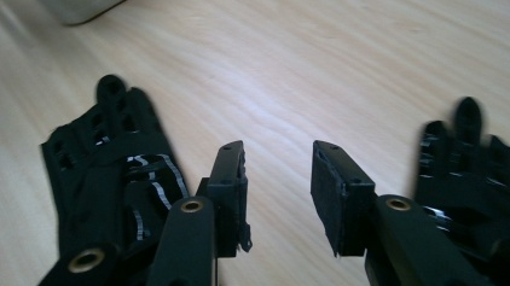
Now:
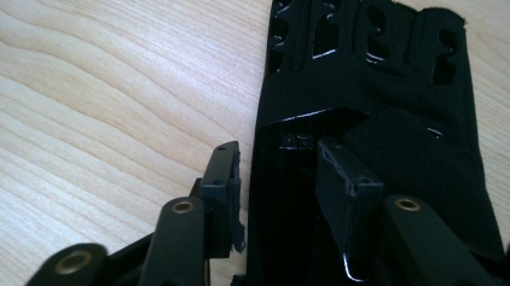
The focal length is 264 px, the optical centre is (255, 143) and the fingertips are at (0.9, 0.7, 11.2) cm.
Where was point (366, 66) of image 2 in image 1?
[493, 188]
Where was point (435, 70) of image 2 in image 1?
out of view
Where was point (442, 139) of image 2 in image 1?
out of view
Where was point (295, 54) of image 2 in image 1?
[439, 169]
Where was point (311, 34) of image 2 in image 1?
[451, 159]
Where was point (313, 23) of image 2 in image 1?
[454, 153]
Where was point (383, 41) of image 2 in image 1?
[504, 173]
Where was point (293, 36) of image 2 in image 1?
[436, 157]
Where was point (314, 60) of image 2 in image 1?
[454, 176]
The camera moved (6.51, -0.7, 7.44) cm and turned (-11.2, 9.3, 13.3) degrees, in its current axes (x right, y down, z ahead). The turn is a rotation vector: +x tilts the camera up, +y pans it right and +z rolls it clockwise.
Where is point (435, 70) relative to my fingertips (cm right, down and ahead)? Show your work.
Match in image 1: out of view, so can't triangulate
Depth ≈ 11.1 cm
Right of the camera = (x − centre x) × depth ÷ focal length = (435 − 255) × 11.1 ÷ 264 = 7.6 cm
Down from the camera = (y − centre y) × depth ÷ focal length = (70 − 143) × 11.1 ÷ 264 = -3.1 cm
From the fingertips = (right, down, depth) − fingertips = (7.6, -3.1, 11.1) − (0.9, 0.7, 11.2) = (6.7, -3.8, -0.1) cm
Would the fingertips close on that exact spot? no
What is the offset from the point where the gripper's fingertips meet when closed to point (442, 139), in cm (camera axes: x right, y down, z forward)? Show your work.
Match in image 1: out of view, so can't triangulate
Depth ≈ 10.2 cm
Right of the camera = (x − centre x) × depth ÷ focal length = (442 − 255) × 10.2 ÷ 264 = 7.2 cm
Down from the camera = (y − centre y) × depth ÷ focal length = (139 − 143) × 10.2 ÷ 264 = -0.2 cm
From the fingertips = (right, down, depth) − fingertips = (7.2, -0.2, 10.2) − (0.9, 0.7, 11.2) = (6.3, -0.9, -1.0) cm
Would the fingertips close on that exact spot? no
